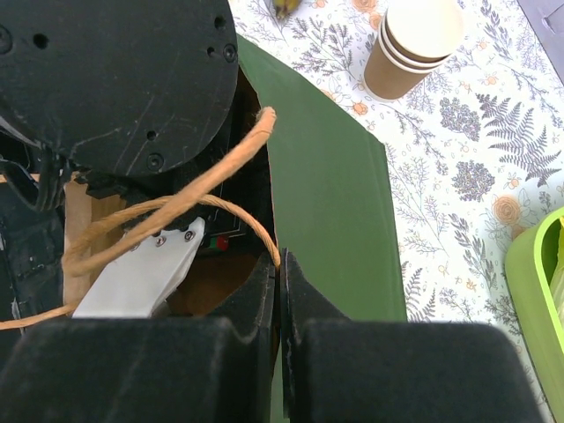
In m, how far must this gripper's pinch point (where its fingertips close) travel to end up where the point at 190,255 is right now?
0.043

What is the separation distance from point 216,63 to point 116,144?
0.104 feet

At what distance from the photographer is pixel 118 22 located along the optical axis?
0.070m

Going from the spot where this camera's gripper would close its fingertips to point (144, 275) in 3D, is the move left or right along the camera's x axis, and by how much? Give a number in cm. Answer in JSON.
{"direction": "left", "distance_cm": 6.3}

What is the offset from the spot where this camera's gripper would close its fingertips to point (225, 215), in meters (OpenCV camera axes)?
(-0.026, -0.019, 0.018)

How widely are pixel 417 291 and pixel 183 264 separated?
0.347m

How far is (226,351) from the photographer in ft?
0.124

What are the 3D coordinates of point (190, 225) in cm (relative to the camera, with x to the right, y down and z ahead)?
(-4.5, 0.5, 17.0)

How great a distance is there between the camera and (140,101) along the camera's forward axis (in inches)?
3.05

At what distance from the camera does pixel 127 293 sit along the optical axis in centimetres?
15.7

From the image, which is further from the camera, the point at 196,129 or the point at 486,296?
the point at 486,296

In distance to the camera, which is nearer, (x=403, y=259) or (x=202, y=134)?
(x=202, y=134)

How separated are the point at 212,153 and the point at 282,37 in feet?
1.276

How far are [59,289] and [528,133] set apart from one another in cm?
64.1

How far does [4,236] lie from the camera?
0.385 m

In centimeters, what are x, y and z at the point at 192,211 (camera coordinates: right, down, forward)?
(-4.3, -0.2, 16.8)

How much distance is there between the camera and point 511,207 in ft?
1.513

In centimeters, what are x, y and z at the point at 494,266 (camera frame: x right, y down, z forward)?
(27.4, 6.6, 44.2)

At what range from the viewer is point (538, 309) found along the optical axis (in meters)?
0.374

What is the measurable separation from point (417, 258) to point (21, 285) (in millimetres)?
460

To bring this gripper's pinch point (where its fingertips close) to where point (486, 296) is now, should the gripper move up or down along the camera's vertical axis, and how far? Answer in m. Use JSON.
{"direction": "down", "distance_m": 0.083}

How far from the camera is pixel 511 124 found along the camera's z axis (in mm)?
488

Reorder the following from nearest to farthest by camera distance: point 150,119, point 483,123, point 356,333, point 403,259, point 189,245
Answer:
point 356,333
point 150,119
point 189,245
point 403,259
point 483,123

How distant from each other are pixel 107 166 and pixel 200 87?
0.097 ft

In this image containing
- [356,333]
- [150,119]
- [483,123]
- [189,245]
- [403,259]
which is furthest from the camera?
[483,123]

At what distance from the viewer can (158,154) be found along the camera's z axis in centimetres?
8.4
